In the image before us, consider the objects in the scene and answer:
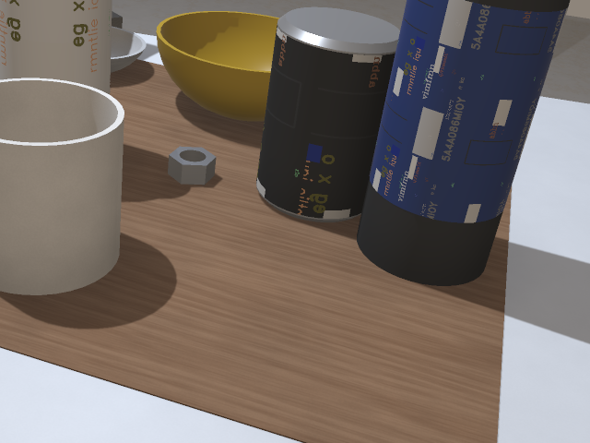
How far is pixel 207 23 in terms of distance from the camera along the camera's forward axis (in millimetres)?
626

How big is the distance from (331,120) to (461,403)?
0.168 meters

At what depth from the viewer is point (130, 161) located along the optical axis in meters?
0.493

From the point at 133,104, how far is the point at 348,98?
216mm

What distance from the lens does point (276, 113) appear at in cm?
44.0

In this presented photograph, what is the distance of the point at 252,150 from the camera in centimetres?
53.3

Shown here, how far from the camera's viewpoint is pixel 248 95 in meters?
0.529

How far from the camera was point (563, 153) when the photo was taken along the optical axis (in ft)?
2.010

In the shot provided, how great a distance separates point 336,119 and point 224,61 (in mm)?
239

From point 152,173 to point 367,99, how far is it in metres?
0.147

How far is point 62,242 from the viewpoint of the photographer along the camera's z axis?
1.157 ft

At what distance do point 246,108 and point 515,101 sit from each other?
0.221 m

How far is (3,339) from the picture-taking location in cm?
33.3

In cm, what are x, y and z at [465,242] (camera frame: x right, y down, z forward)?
(8.9, 1.1, 40.7)

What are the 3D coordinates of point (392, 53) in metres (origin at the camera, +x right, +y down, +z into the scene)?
(0.052, -0.090, 0.416)

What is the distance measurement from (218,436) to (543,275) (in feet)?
0.756

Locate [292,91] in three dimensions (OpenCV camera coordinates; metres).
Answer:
(-0.001, -0.071, 0.425)

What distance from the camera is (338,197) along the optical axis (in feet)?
1.474
